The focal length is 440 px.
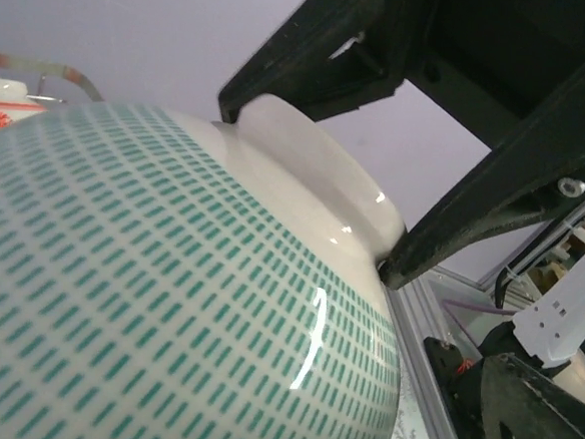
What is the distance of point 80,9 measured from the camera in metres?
0.518

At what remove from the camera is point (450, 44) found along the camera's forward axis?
0.140m

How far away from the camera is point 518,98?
13.1cm

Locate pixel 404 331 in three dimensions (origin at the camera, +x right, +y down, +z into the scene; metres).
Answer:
(0.167, 0.167, 0.634)

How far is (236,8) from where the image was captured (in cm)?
53.0

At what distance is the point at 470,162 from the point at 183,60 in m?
0.469

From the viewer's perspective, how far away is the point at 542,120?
0.084 metres

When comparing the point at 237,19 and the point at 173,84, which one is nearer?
the point at 237,19

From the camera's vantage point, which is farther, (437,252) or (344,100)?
(344,100)

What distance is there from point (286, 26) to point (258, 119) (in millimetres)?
32

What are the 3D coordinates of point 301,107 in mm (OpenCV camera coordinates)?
(3, -32, 126)

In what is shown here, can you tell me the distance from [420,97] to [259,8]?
0.835 ft

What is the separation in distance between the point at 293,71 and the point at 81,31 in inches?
20.62

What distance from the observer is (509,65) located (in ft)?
0.422

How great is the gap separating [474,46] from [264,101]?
0.083 m

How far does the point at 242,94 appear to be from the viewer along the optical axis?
0.339 feet

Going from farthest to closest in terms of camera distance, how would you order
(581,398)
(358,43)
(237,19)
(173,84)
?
(581,398) → (173,84) → (237,19) → (358,43)

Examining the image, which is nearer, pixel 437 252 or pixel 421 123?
pixel 437 252

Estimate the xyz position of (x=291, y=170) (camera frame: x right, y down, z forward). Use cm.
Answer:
(0.0, -0.9, 8.1)

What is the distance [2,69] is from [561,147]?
632mm

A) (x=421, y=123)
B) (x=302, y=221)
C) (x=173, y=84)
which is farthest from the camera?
(x=421, y=123)

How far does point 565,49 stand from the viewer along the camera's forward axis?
4.40 inches

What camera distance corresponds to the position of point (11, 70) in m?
0.549
